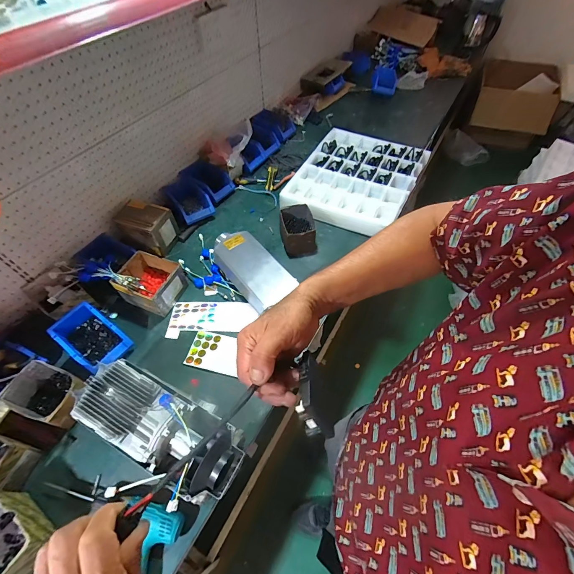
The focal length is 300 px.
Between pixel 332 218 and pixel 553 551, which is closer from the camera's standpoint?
pixel 553 551

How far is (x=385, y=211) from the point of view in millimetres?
1098

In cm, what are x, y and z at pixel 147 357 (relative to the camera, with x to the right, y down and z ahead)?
(-37.9, 19.2, 80.3)

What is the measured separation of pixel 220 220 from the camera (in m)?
1.128

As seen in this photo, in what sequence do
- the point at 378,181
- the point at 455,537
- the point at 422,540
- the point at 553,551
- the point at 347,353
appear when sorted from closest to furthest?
the point at 553,551 < the point at 455,537 < the point at 422,540 < the point at 378,181 < the point at 347,353

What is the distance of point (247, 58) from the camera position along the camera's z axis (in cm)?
116.8

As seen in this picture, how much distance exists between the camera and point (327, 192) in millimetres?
1140

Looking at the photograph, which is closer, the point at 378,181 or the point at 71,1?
the point at 71,1

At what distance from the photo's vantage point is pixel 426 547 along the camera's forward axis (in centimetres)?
21.1

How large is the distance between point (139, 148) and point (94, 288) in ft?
1.522

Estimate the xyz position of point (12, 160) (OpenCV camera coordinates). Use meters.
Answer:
(-0.631, -0.291, 0.682)

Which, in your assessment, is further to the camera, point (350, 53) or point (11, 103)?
point (350, 53)

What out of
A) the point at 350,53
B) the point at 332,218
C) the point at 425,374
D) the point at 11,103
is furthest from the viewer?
the point at 350,53

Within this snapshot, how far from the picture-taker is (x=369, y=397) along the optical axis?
1.518 metres

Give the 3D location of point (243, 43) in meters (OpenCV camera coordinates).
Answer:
(-0.159, -0.898, 1.095)

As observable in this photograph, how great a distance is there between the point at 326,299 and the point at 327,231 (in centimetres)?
75.3

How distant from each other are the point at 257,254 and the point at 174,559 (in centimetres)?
72.6

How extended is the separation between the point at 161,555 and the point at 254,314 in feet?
1.817

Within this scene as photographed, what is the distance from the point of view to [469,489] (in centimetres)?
18.7

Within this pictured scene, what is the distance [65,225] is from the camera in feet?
2.783

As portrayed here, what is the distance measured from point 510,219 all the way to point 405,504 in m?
0.268

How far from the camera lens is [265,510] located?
121.0 centimetres

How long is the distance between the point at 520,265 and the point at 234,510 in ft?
4.334
